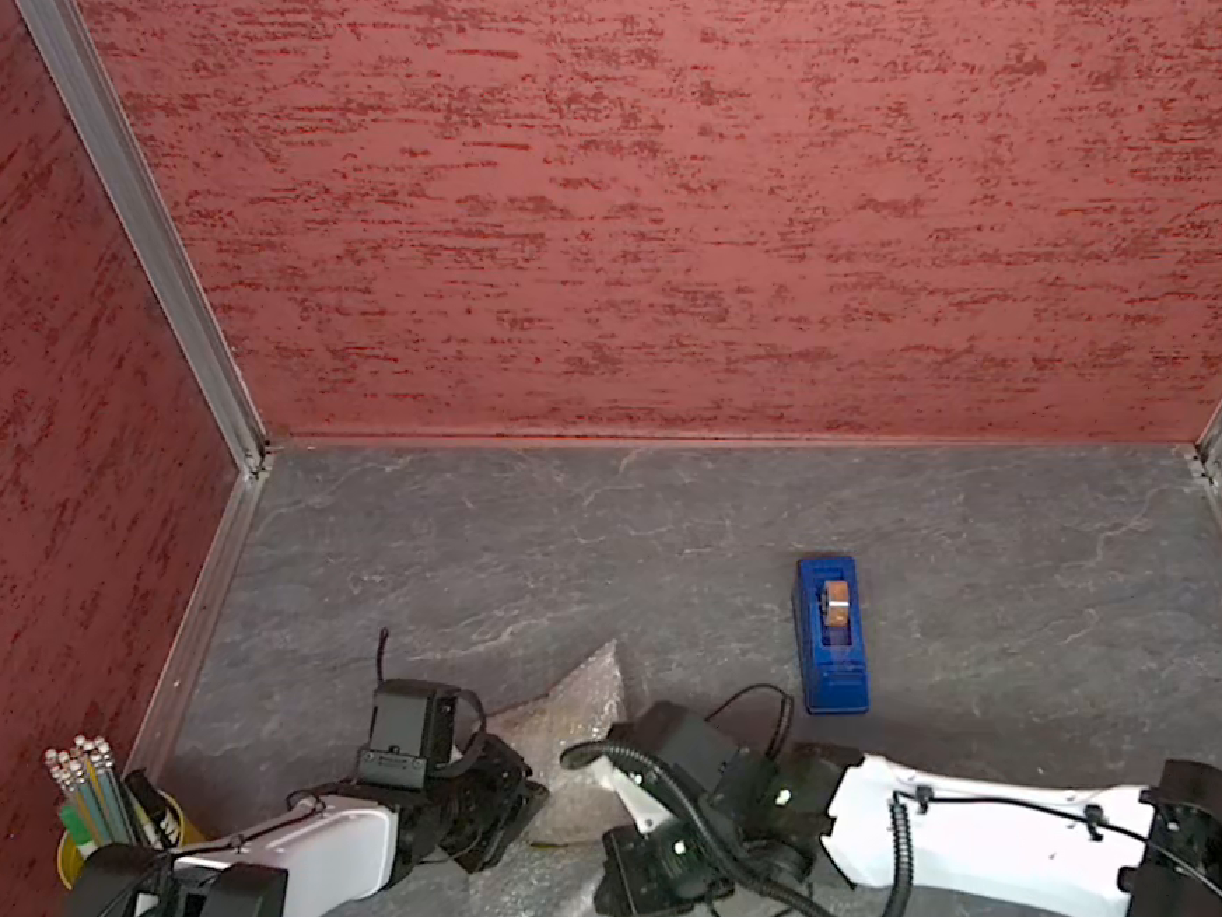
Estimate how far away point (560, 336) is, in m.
1.147
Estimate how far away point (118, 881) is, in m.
0.472
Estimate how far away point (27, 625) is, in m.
0.857
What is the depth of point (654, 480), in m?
1.204
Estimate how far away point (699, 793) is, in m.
0.647
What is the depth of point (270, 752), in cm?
97.4
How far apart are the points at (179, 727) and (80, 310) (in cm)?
40.8
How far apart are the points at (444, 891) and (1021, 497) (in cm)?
76.4
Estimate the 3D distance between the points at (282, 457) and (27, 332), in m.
0.387
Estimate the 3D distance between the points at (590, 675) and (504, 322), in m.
0.424
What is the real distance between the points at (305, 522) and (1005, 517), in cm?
80.6
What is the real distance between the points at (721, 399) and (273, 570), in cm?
54.6
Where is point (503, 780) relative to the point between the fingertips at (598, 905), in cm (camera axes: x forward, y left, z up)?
3.2, 8.2, 9.1
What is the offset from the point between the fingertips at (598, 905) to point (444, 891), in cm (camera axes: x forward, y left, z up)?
8.5, 14.3, -1.8
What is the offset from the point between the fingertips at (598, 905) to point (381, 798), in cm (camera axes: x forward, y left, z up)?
-12.2, 13.5, 11.5
